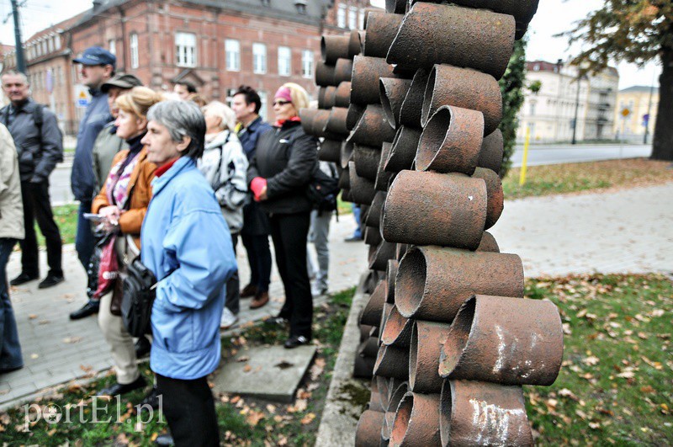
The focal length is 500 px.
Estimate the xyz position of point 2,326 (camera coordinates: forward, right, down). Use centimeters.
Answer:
(380, -253, 78)

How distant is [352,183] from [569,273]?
214 inches

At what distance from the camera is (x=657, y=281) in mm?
6215

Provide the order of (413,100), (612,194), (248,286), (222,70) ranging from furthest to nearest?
(222,70)
(612,194)
(248,286)
(413,100)

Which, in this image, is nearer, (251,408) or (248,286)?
(251,408)

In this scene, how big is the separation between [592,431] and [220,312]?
2367 mm

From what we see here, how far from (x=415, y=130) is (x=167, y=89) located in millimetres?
38325

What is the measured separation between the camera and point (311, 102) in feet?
16.9

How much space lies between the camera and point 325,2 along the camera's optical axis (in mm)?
47500

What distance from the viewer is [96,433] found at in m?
3.18

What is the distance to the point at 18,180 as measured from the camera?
13.1 feet

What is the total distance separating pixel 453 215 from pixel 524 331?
1.01ft

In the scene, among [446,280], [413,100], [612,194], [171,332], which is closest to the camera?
[446,280]

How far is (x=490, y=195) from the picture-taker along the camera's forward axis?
55.7 inches

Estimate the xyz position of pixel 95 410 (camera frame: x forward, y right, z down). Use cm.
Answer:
(343, -165, 128)

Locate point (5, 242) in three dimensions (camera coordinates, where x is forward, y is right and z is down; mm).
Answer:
(3871, -2560, 143)

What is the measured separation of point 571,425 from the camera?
123 inches

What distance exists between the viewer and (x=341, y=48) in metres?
3.01

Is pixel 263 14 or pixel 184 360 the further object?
pixel 263 14

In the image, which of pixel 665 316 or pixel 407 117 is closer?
pixel 407 117

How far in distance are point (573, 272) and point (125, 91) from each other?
600cm

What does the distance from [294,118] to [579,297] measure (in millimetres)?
3701

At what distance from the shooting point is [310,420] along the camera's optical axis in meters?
3.40
